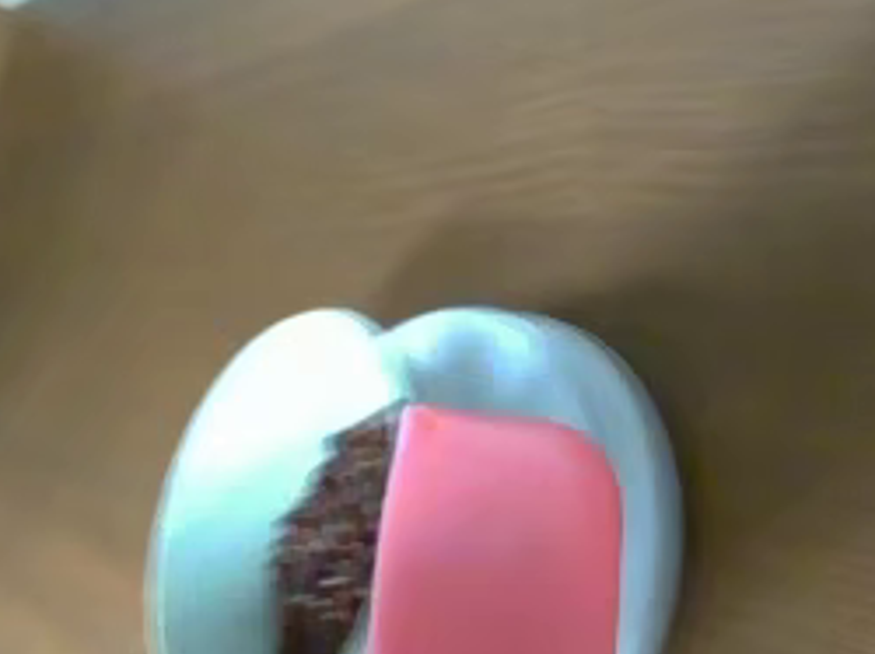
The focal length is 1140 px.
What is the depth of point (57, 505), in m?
0.659
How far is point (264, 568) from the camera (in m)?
0.360
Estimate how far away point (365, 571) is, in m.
0.320
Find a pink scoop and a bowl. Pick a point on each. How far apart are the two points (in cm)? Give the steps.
Pink scoop: at (495, 603), depth ≈ 9.8 cm
Bowl: at (316, 375), depth ≈ 34.0 cm
Difference across the image ≈ 4.3 cm
Depth difference = 34.0 - 9.8 = 24.2 cm
Straight-line distance = √(difference across the image² + depth difference²) = √(4.3² + 24.2²) = 24.6 cm
